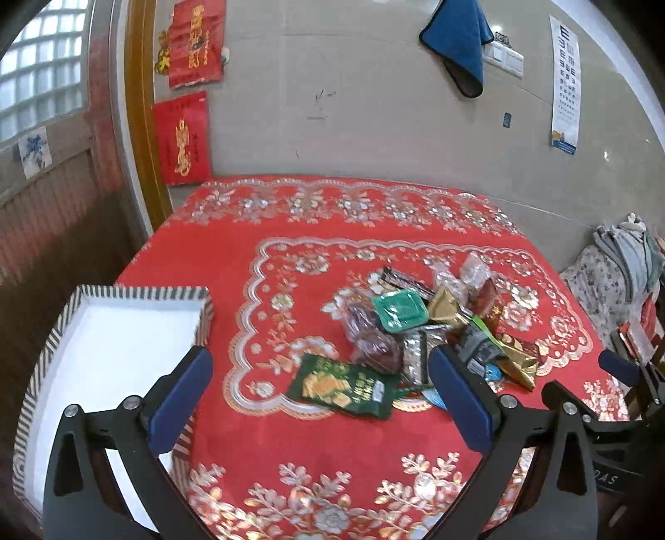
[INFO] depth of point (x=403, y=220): 48.6cm.
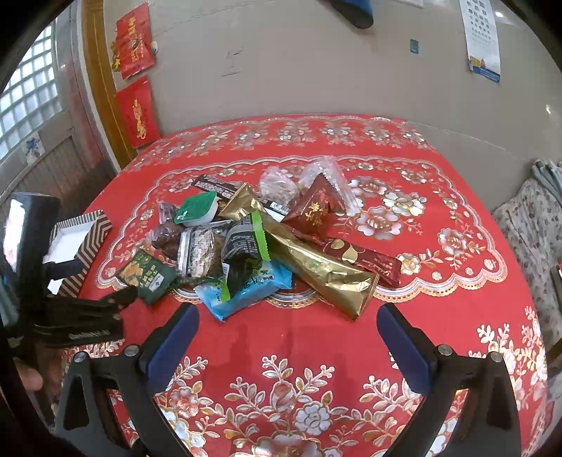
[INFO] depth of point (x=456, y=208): 24.7cm.
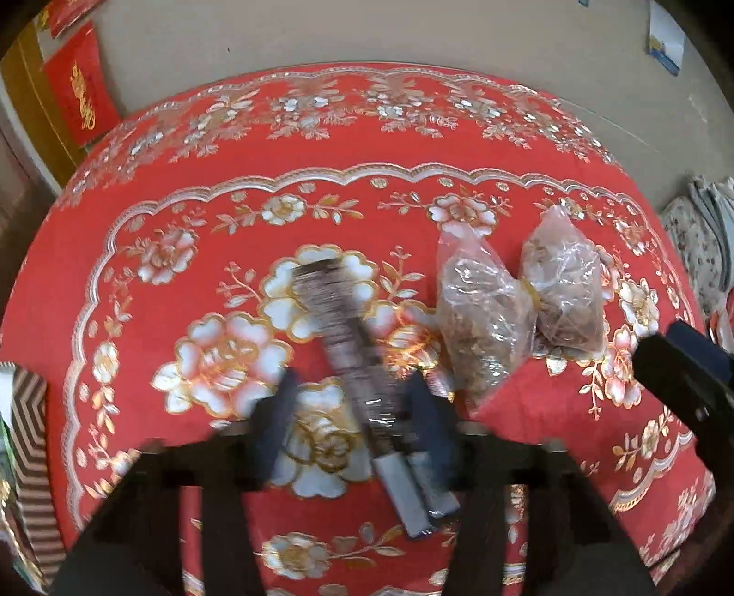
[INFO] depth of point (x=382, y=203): 17.8cm.
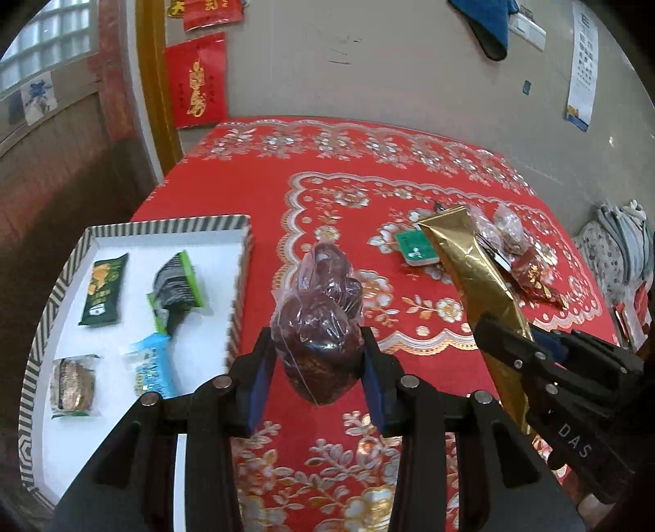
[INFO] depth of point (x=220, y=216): 23.2cm.
